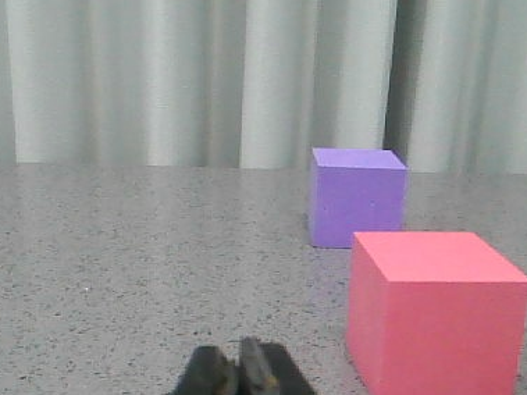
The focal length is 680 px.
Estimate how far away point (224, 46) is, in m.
0.703
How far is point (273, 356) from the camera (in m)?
0.109
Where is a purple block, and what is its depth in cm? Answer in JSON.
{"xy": [356, 185], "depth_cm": 46.8}
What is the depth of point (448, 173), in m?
0.705
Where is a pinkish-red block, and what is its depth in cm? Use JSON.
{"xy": [437, 299], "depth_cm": 28.0}
